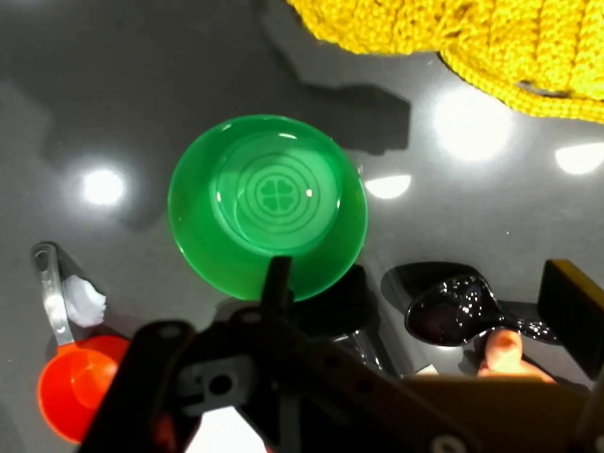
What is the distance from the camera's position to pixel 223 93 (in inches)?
11.94

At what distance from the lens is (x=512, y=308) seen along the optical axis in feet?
1.061

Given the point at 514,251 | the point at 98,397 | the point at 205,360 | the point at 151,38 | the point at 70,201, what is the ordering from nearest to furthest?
the point at 205,360 < the point at 151,38 < the point at 514,251 < the point at 70,201 < the point at 98,397

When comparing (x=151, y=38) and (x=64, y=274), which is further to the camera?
(x=64, y=274)

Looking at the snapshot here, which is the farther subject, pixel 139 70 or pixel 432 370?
pixel 432 370

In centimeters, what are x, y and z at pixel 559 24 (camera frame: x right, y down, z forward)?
(14.4, -11.3, 24.9)

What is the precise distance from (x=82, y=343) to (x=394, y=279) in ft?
0.767

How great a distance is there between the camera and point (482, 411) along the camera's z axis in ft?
0.278

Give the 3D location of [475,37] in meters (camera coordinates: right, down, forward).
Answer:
(0.098, -0.107, 0.254)

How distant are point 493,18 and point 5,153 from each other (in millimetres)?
328

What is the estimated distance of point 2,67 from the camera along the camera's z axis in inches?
12.35

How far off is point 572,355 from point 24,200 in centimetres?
35.4

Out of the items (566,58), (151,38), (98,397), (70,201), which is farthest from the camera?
(98,397)

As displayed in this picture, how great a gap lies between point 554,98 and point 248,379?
0.259 m

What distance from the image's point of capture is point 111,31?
0.978 ft

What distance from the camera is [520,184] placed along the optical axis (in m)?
0.302

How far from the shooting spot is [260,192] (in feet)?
1.047

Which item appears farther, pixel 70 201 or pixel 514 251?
pixel 70 201

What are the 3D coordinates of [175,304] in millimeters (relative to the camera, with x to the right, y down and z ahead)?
(-96, 60, 362)

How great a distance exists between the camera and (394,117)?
296mm

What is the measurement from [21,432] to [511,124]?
1.548ft

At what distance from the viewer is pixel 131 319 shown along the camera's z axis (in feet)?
1.215

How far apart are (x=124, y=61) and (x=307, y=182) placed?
0.139 m
